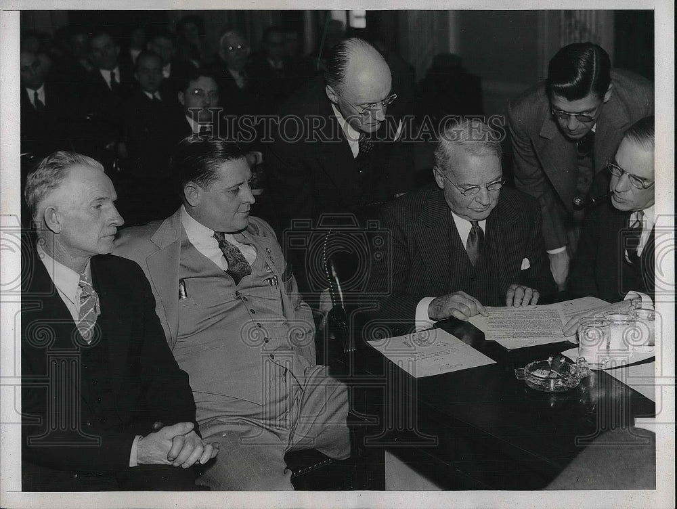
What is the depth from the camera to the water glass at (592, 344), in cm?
206.8
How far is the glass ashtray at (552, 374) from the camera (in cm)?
194.1
